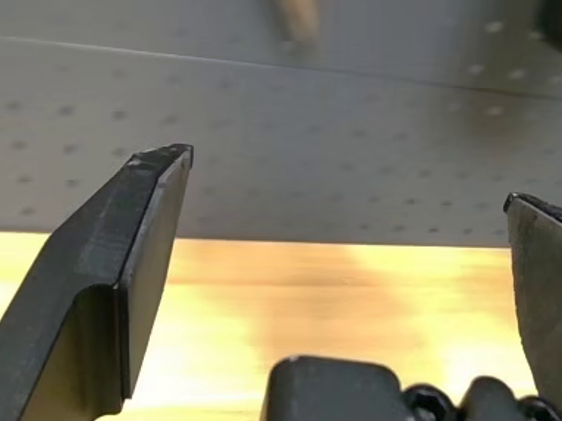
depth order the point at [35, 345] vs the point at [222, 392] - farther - The point at [222, 392]
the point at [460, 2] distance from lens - 253 millimeters
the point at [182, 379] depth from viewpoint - 296 millimeters
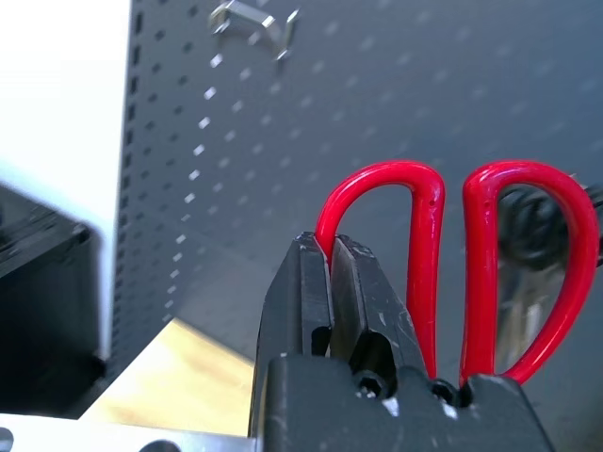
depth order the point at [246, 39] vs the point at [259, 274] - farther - The point at [259, 274]
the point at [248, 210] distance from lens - 306 millimeters
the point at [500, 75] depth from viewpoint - 203 millimeters
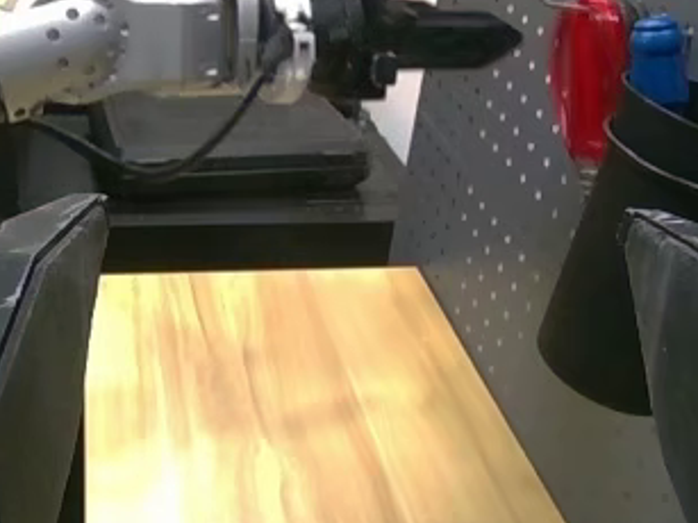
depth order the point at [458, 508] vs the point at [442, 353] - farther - The point at [442, 353]
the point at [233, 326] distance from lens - 697 millimeters
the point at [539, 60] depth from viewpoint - 591 millimeters
